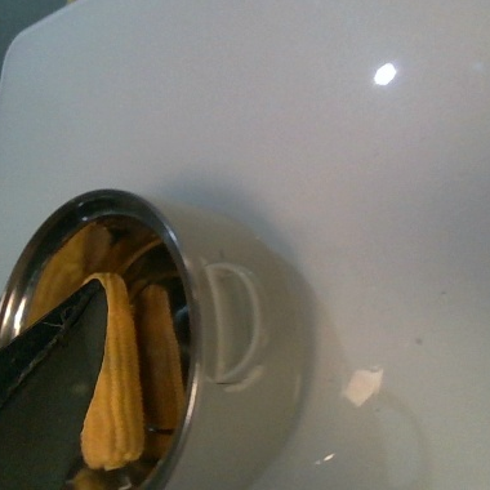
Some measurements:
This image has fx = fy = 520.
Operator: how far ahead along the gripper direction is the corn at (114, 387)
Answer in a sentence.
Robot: The corn at (114, 387) is 17.0 centimetres ahead.
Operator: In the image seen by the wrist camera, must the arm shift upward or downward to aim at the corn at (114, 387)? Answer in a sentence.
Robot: Go down.
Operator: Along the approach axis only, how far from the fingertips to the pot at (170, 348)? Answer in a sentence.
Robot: That'd be 22.0 centimetres.
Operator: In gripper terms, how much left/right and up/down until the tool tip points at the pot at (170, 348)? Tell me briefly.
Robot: Approximately 9.4 centimetres left and 25.5 centimetres down.
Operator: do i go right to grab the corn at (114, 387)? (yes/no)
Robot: no
